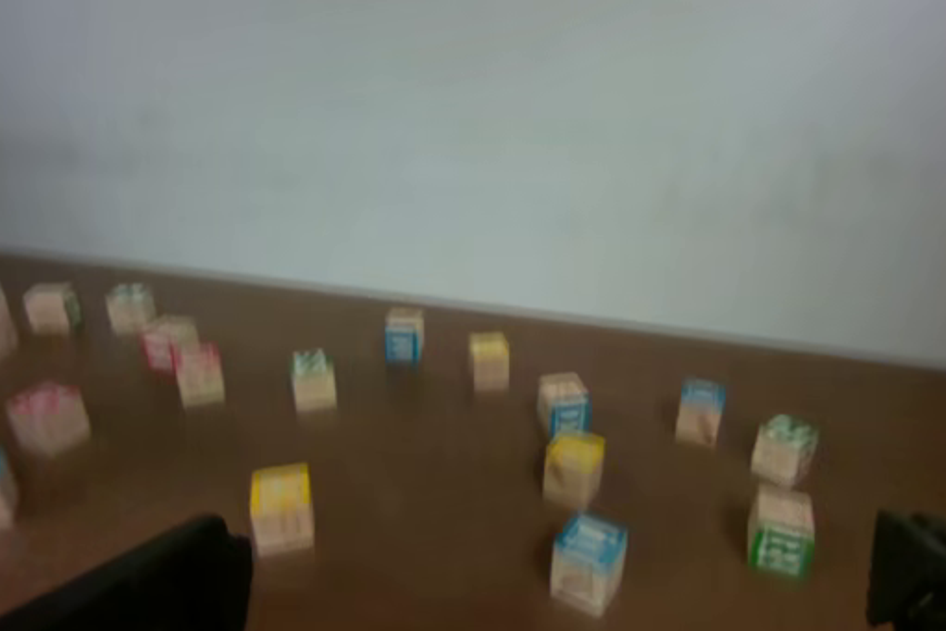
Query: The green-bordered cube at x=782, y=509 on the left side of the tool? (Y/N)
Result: N.
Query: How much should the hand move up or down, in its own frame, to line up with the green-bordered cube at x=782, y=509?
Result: 6.7 inches down.
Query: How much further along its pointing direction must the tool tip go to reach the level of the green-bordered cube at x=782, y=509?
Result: 8.0 inches.
